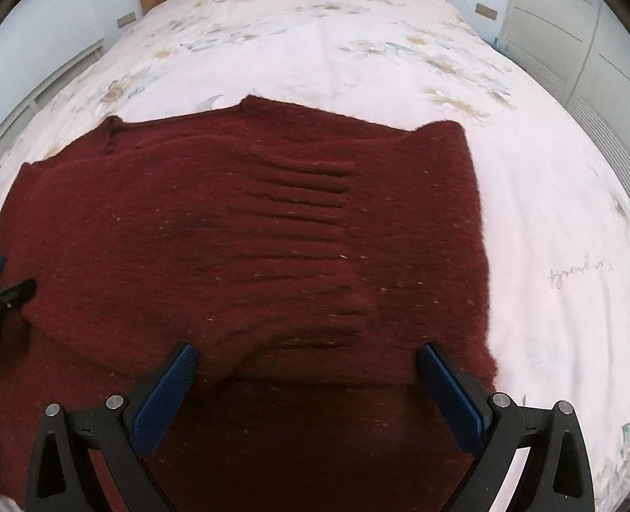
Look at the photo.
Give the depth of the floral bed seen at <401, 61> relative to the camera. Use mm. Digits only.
294
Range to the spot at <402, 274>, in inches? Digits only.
5
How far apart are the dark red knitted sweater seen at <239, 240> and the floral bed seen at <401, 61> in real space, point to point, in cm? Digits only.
36
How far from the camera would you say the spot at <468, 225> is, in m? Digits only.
0.12
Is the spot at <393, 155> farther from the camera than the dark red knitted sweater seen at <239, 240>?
yes
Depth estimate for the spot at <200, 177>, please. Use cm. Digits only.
15
